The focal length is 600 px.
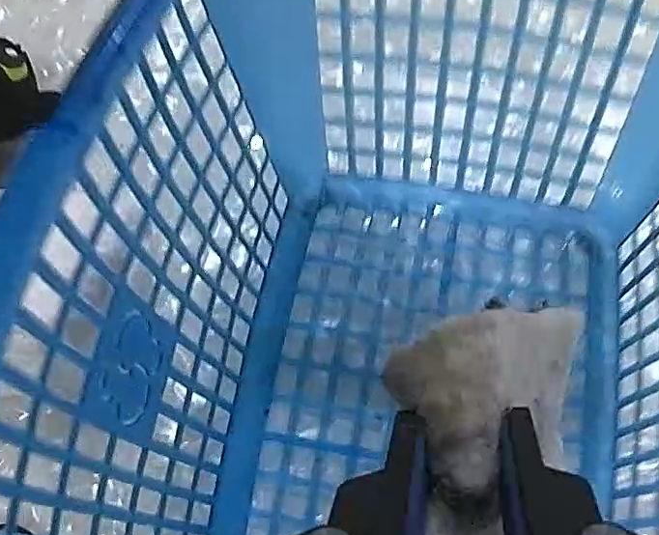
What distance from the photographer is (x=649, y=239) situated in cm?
17.0

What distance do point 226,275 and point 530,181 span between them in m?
0.11

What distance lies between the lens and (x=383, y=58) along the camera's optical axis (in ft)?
0.55

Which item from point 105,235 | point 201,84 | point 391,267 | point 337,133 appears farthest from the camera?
point 391,267

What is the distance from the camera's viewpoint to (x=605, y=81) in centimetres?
14.8

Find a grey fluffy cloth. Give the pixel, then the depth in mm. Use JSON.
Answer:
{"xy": [477, 381], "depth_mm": 117}

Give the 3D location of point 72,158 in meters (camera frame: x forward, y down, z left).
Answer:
(0.113, -0.022, 0.054)

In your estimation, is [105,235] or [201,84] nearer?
[105,235]

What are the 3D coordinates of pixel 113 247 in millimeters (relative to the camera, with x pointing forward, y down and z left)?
(145, -5, 56)

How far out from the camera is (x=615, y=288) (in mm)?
195

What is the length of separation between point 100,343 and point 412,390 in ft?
0.26

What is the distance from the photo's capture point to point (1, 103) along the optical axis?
244 mm

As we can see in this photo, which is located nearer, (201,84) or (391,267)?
(201,84)

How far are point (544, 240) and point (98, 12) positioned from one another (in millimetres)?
301

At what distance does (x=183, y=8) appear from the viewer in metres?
0.14

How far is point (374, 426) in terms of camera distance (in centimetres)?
19.7

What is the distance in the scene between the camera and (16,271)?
101 mm

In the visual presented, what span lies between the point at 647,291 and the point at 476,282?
0.07m
